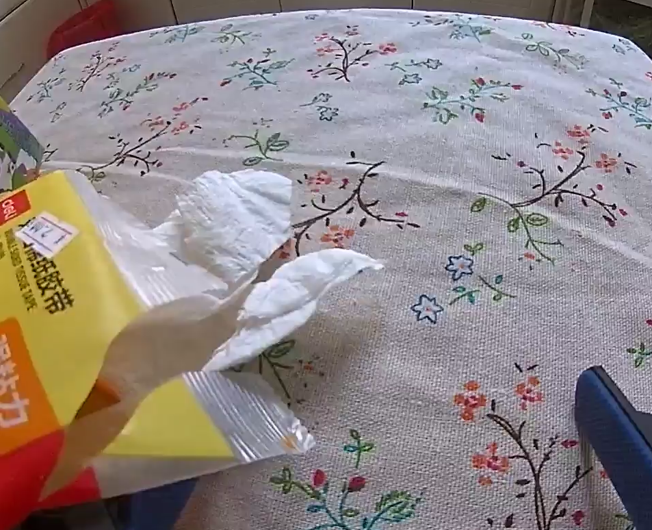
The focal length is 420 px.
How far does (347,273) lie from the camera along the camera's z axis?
12.8 centimetres

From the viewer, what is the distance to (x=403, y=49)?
20.9cm

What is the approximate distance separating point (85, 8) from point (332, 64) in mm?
1361

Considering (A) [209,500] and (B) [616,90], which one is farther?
(B) [616,90]

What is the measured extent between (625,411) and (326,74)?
19.8 centimetres

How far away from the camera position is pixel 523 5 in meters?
0.819

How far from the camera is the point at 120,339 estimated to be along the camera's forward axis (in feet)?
0.286

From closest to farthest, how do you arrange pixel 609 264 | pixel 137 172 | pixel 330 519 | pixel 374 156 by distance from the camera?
pixel 330 519, pixel 609 264, pixel 374 156, pixel 137 172

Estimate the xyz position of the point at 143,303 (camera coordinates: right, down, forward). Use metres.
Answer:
(-0.044, 0.009, 0.094)

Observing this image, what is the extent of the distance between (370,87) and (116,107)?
0.156 meters

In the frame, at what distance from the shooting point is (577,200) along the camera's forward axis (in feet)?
0.446

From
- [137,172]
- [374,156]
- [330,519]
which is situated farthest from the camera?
[137,172]

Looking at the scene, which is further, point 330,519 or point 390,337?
point 390,337

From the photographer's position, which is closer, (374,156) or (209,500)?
(209,500)

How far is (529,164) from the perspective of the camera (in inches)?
5.87

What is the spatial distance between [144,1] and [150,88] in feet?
3.914

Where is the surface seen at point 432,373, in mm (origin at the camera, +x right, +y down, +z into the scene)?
(29, 30, 112)

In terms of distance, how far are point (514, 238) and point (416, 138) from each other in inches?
2.42

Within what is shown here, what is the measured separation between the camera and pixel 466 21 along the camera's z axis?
0.727 ft

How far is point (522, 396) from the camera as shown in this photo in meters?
0.103

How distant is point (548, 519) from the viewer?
0.083 m

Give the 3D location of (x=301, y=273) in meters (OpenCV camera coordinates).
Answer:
(-0.007, 0.002, 0.123)

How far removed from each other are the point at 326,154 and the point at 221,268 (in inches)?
2.81
